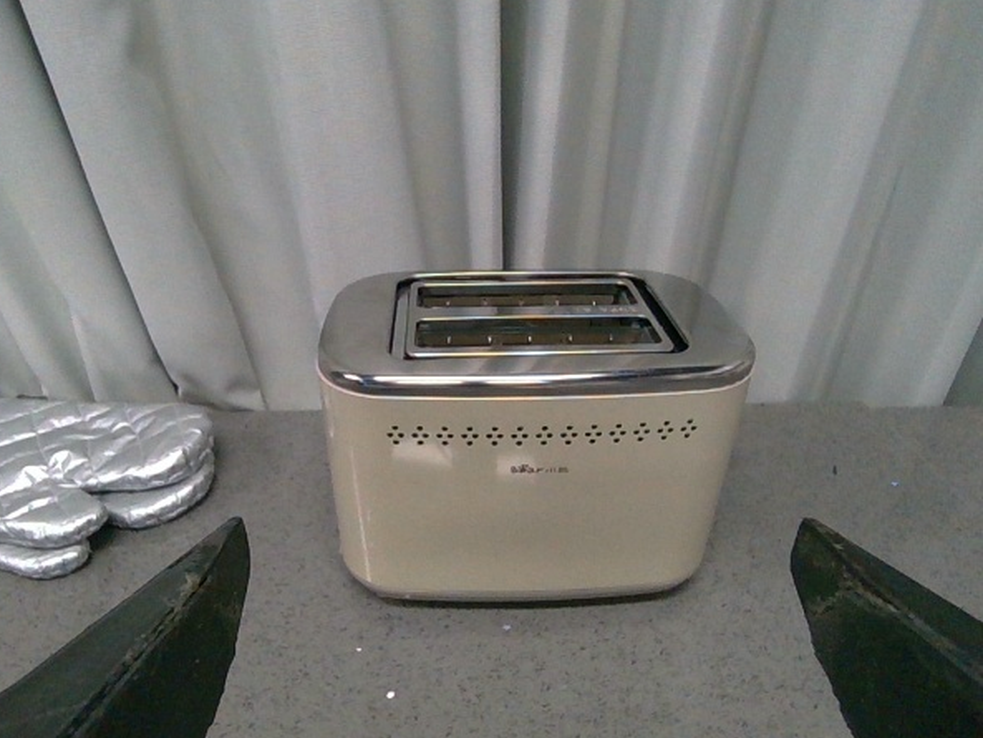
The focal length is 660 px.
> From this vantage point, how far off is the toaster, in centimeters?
35.0 cm
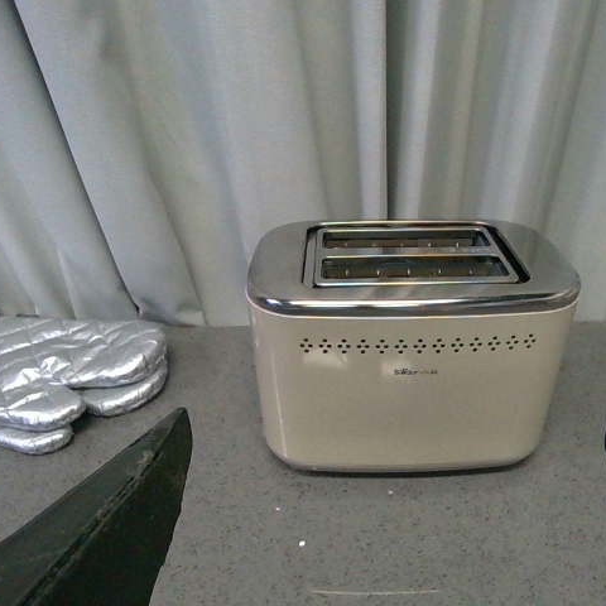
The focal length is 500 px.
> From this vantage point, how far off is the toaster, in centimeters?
34.9 cm
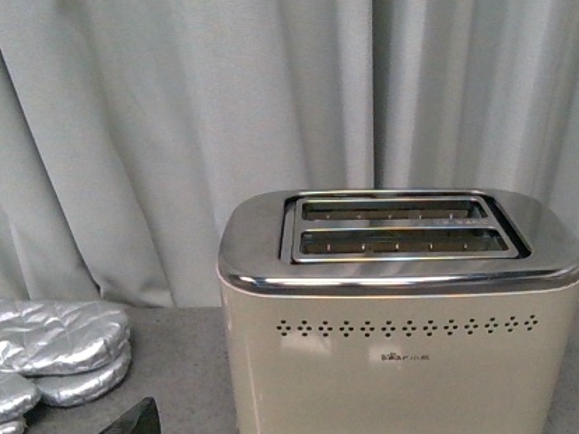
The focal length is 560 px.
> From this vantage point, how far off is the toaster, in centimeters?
35.0 cm
